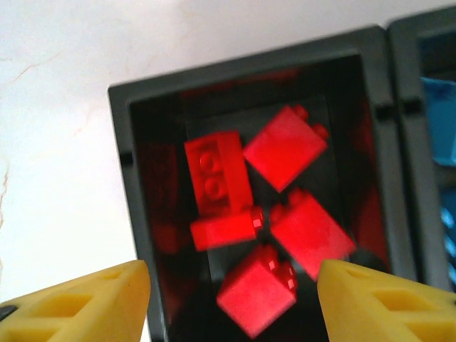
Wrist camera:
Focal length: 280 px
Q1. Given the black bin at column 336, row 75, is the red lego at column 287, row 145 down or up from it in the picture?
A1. down

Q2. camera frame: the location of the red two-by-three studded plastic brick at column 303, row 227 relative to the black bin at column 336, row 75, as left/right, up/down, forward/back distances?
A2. left 1.1 cm, down 8.0 cm, forward 2.3 cm

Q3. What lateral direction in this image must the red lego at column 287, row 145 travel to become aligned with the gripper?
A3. left

